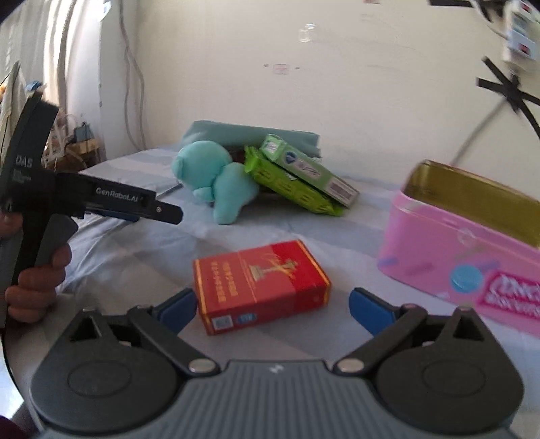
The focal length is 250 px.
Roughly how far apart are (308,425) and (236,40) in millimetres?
653

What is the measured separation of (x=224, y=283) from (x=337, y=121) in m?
0.428

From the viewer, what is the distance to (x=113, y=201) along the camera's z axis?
16.5cm

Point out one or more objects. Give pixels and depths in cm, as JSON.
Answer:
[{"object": "red rectangular carton", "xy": [260, 284], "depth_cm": 15.5}, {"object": "pink biscuit tin", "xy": [466, 257], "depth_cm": 14.6}]

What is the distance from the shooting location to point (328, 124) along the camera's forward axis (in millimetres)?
471

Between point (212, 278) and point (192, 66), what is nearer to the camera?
point (212, 278)

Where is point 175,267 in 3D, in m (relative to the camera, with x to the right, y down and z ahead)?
(-0.083, 0.027, 0.193)

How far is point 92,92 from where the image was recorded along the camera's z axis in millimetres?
560

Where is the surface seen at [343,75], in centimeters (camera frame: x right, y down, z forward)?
(13.1, -30.9, 40.8)

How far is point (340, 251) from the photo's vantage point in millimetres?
231

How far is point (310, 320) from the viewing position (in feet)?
0.516

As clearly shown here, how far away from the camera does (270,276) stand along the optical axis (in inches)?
6.35

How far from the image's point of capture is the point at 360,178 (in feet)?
1.471

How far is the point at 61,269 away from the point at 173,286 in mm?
104

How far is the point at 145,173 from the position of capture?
0.434 metres

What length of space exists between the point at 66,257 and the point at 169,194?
0.671 ft

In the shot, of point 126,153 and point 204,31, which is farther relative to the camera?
point 126,153

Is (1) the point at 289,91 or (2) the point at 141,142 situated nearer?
(1) the point at 289,91
